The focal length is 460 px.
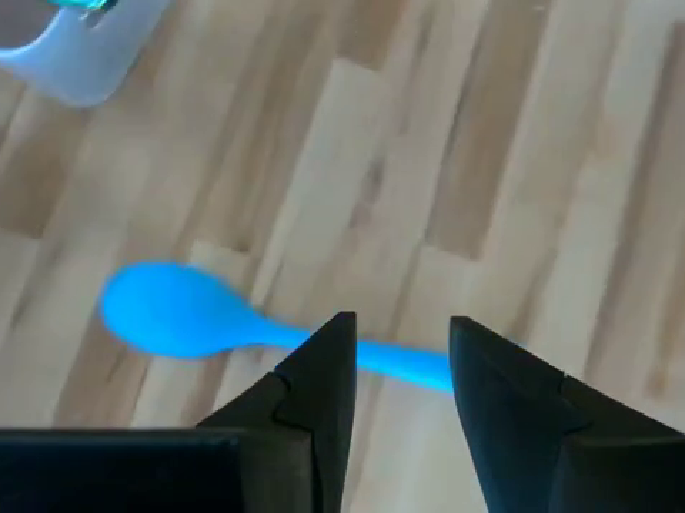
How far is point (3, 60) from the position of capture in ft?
0.730

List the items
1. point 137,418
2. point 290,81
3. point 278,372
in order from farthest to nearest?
point 290,81 > point 137,418 > point 278,372

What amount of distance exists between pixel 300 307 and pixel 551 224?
0.578 ft

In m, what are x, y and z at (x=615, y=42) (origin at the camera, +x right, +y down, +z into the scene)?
(0.195, -0.154, 0.322)

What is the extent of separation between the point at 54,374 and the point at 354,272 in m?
0.191

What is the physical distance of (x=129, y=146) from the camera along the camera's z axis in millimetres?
296

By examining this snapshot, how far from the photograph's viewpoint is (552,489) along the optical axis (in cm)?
5.9

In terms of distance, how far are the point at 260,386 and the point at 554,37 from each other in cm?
34.5

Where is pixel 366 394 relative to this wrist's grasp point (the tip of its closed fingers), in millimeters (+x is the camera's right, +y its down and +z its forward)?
(1, 66, 180)

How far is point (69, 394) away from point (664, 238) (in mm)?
399

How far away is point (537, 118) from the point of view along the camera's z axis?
313 millimetres

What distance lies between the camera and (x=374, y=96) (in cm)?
30.8

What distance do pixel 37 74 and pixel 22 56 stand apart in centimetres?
2.5

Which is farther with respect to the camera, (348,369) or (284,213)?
(284,213)

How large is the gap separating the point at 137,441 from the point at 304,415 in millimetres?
29

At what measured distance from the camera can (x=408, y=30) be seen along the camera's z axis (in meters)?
0.314

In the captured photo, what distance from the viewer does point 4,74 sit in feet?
0.973

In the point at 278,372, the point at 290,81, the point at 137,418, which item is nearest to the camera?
the point at 278,372

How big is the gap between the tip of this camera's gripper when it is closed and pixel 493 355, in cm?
3.1

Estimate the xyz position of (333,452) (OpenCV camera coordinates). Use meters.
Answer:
(-0.001, 0.032, 0.075)

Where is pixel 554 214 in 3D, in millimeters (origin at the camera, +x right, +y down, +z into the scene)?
(143, -28, 307)

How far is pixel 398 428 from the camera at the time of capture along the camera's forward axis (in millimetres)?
287

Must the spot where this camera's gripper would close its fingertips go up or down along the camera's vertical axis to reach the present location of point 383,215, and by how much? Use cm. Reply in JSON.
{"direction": "up", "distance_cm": 4.7}

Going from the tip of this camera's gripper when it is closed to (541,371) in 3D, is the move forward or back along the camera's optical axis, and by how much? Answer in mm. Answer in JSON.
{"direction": "back", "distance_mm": 34}

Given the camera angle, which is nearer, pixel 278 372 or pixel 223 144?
pixel 278 372

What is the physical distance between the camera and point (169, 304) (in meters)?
0.282
